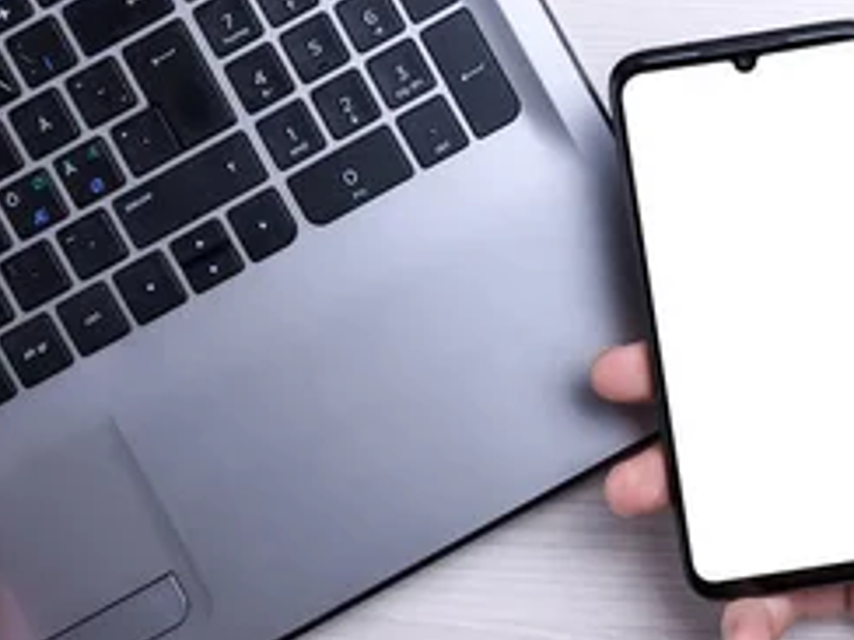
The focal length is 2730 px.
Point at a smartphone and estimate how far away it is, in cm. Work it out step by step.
Location: (782, 309)
Edge pixels: (747, 36), (817, 582)
Size in pixels = sqrt((817 - 747)^2 + (582 - 36)^2) = 550 px
True size: about 16.2 cm
Distance from the camera = focal length * true size / size in pixels = 2730 * 16.2 / 550 = 80.4 cm
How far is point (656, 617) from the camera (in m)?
0.844
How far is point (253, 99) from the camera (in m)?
0.795
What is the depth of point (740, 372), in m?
0.806
